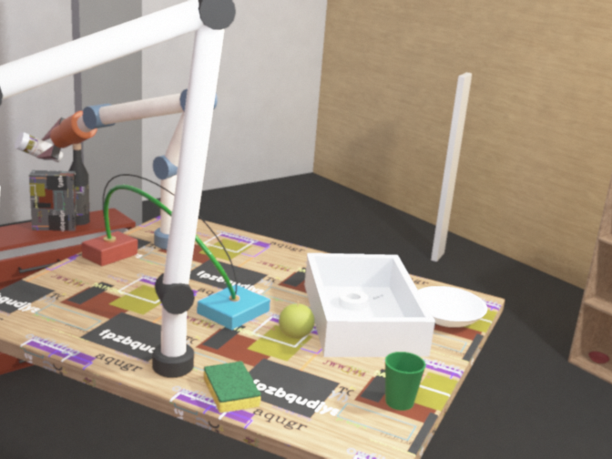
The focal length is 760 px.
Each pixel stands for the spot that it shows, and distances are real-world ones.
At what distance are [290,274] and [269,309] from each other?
0.191 meters

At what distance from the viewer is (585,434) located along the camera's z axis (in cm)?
268.5

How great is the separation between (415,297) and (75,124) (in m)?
0.947

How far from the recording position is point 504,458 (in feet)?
8.298

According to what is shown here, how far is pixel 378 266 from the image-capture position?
1652mm

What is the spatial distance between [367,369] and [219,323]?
0.998 ft

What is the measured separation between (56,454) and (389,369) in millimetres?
1564

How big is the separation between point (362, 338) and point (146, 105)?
73.4 centimetres

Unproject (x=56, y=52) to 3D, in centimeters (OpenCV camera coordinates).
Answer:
(-33.5, -23.9, 103.9)

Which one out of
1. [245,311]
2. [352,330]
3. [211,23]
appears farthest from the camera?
[245,311]

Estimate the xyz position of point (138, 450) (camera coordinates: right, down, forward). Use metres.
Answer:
(-0.532, 0.704, 2.447)

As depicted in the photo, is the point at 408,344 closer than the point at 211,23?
No

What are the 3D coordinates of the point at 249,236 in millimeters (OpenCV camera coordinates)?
(-141, 17, 1898)

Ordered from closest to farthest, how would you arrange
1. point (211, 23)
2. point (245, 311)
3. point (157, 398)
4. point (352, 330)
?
1. point (211, 23)
2. point (157, 398)
3. point (352, 330)
4. point (245, 311)

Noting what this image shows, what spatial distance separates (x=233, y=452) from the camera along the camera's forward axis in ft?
8.099

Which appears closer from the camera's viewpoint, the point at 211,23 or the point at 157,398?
the point at 211,23

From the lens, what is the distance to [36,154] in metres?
2.031

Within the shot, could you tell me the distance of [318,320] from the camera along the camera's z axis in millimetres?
1461

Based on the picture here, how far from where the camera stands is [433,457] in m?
2.509

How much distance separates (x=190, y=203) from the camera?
3.918 ft

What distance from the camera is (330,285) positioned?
5.432ft

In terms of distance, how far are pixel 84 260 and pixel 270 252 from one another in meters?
0.419

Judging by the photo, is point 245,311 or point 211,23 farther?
point 245,311
